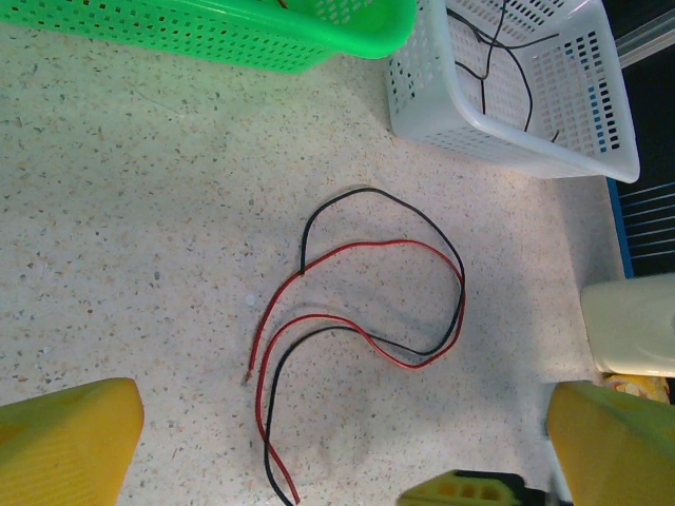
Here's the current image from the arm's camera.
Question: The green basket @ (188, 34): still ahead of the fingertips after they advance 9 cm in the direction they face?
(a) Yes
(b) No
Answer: (a)

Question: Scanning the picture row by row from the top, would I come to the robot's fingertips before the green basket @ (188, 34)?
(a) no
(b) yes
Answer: (a)

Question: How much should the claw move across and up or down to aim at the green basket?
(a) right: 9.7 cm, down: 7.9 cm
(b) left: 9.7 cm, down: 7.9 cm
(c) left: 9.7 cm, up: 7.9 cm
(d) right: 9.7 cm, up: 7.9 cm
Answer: (c)

